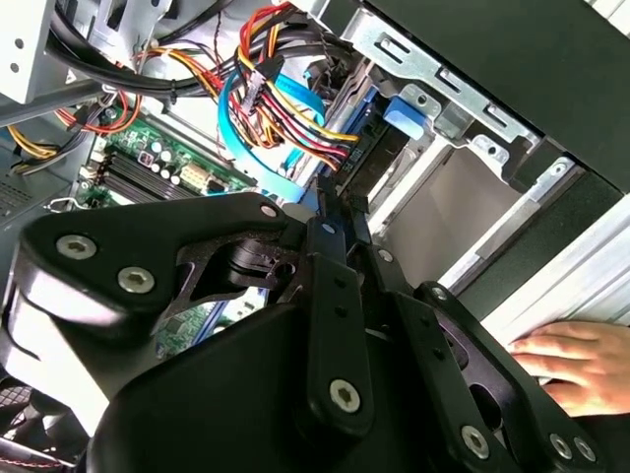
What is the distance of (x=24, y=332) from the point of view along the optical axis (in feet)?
0.234

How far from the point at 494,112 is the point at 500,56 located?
2.0cm

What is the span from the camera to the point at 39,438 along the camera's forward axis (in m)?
0.304

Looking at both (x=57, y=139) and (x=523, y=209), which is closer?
(x=523, y=209)

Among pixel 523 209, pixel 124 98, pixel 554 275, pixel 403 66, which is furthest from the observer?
pixel 554 275

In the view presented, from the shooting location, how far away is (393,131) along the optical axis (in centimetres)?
16.1

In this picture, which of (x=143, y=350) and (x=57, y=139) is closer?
(x=143, y=350)

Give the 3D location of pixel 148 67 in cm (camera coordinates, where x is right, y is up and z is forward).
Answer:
(-12.6, 12.7, 29.4)

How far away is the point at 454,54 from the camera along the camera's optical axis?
0.128m

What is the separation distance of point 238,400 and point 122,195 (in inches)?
12.44

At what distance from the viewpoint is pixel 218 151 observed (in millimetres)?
320

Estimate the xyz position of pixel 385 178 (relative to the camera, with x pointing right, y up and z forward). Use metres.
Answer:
(0.032, 0.025, 0.175)

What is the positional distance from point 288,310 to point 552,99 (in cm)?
11.7

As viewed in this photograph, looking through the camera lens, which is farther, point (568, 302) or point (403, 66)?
point (568, 302)

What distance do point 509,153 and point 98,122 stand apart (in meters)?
0.296

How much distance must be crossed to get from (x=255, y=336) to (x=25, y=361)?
0.045 metres

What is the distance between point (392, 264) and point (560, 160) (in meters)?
0.083

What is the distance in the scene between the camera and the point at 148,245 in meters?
0.078

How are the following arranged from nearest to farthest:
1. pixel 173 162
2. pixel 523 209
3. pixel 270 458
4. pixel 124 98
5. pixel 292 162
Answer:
pixel 270 458 → pixel 523 209 → pixel 292 162 → pixel 124 98 → pixel 173 162

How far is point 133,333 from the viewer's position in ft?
0.222

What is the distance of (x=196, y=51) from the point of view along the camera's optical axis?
275 mm

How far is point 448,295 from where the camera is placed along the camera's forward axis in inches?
4.83

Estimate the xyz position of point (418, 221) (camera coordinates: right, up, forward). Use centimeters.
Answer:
(7.9, 1.0, 29.1)
